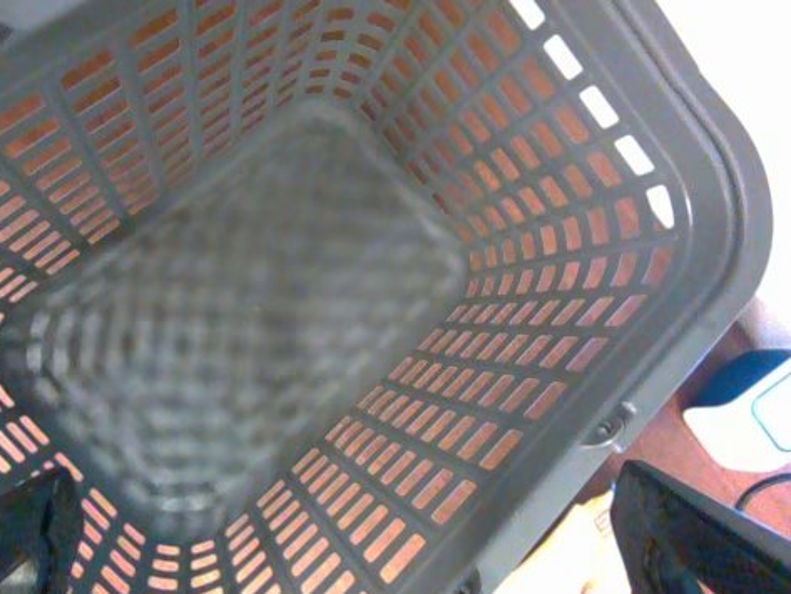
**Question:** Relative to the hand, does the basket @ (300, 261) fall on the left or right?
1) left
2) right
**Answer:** 1

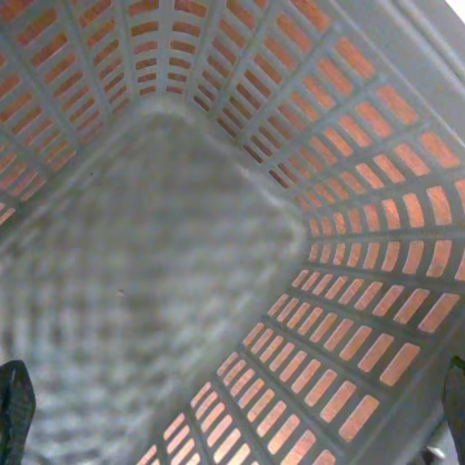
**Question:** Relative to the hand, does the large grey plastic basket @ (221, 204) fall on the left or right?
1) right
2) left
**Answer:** 2

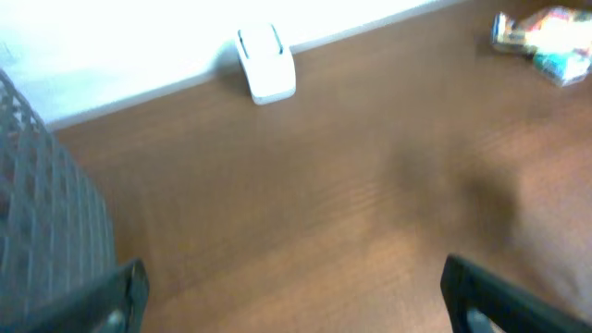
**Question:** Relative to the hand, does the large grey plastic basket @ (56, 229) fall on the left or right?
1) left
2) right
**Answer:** 1

